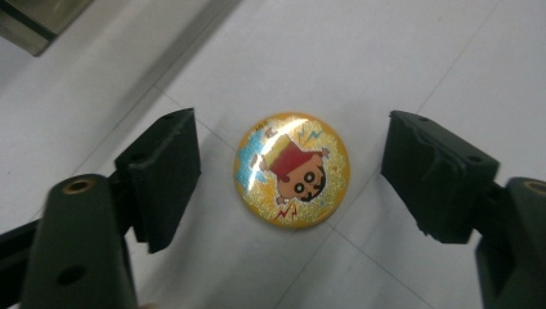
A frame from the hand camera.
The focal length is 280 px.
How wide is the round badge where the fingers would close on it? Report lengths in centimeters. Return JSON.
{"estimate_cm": 4.3}
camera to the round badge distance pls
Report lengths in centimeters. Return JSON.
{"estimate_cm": 10.4}
